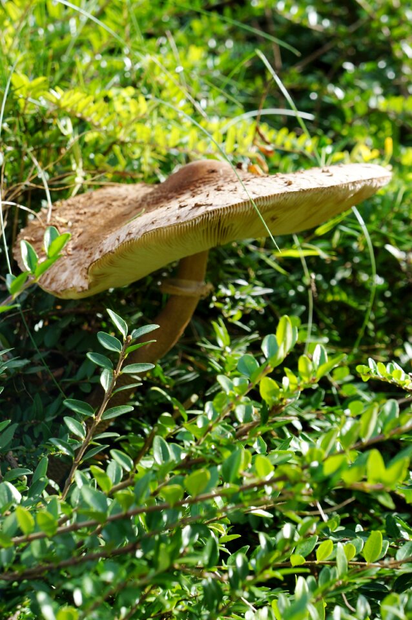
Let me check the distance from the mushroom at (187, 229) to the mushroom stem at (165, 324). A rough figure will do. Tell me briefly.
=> The distance is about 0.09 m.
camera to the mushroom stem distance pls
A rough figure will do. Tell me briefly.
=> The mushroom stem sits about 0.47 m away.
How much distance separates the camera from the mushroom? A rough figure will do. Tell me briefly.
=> Depth: 0.39 m.
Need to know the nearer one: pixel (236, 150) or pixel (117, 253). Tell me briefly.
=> pixel (117, 253)
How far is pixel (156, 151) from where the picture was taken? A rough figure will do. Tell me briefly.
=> Depth: 0.57 m.
